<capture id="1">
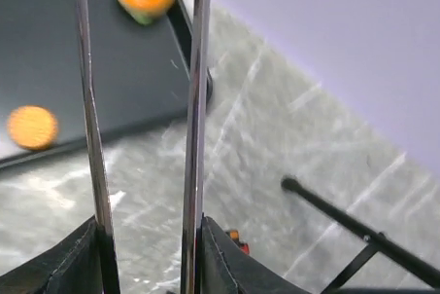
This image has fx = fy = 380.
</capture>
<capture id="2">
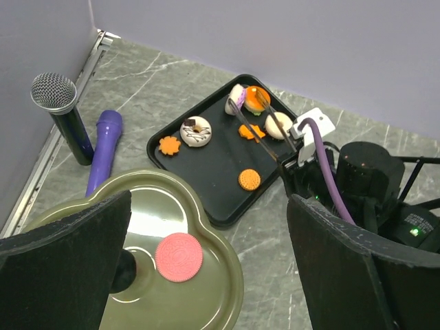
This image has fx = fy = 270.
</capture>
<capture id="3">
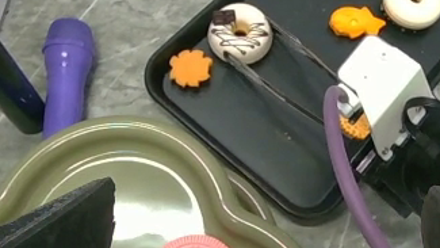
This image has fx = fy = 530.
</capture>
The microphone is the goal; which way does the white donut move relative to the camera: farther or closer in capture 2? Closer.
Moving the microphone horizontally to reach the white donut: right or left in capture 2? Right.
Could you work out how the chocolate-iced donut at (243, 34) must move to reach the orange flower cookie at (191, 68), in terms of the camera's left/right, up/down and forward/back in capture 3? 53 millimeters left / 36 millimeters down / 7 millimeters back.
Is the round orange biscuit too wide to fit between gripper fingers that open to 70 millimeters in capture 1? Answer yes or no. No.
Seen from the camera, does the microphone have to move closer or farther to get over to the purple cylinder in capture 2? Farther.
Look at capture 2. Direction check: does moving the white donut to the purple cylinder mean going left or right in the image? Left.
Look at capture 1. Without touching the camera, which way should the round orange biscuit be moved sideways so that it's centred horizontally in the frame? Right.
